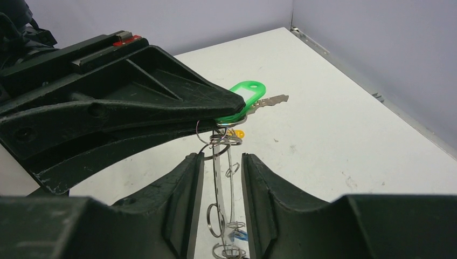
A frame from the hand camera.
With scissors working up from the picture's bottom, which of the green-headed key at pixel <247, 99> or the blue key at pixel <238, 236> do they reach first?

the blue key

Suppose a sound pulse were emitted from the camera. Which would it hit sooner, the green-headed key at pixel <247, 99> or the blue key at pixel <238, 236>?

the green-headed key

